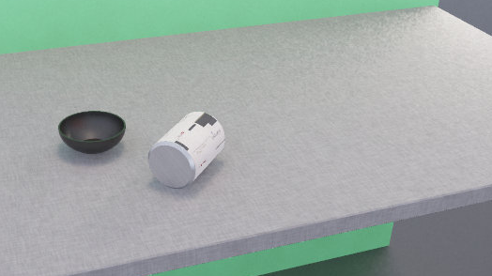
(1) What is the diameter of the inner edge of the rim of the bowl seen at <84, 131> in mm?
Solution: 96
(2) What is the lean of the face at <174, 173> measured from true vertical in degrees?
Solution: 0
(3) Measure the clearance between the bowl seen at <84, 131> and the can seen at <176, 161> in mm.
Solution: 71
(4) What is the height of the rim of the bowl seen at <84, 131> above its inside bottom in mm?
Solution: 34
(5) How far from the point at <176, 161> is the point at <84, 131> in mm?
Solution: 211
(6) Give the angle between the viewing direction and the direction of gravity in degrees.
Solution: 61
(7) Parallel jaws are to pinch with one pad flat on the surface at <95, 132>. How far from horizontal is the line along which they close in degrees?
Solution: 53
